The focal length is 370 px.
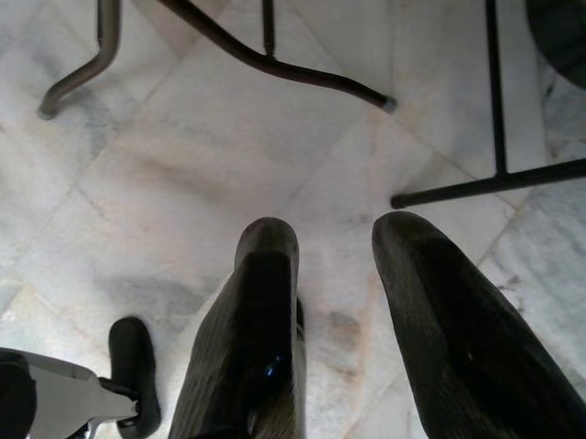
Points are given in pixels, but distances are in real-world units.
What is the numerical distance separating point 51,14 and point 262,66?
0.472m

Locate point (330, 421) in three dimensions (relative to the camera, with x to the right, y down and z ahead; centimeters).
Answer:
(6.4, 33.5, 60.2)

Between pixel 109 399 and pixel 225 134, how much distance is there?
43.8 cm

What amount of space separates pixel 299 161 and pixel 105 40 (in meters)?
0.331

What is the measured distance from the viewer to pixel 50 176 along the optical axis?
66.3cm

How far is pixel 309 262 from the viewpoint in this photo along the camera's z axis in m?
0.621

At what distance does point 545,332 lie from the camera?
0.601 meters

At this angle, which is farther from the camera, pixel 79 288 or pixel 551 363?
pixel 79 288

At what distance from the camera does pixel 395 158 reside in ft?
2.073

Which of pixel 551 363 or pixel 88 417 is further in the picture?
pixel 88 417

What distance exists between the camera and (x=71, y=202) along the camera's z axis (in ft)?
2.152

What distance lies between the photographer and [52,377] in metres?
0.362

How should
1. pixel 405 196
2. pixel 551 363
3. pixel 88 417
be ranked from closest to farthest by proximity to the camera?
pixel 551 363 → pixel 88 417 → pixel 405 196

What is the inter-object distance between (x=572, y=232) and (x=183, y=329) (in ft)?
2.199

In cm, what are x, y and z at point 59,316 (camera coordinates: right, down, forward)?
(-40.1, 17.4, 63.7)

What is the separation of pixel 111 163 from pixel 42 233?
0.571 feet

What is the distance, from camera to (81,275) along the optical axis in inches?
25.26

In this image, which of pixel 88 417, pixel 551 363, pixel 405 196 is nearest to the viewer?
pixel 551 363

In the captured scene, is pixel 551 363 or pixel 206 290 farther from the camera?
pixel 206 290

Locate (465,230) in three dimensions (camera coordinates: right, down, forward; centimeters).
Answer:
(28.8, 2.2, 61.1)

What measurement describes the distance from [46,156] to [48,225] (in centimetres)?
12.6

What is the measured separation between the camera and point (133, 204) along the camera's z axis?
2.124 feet

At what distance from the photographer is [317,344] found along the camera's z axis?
611 mm
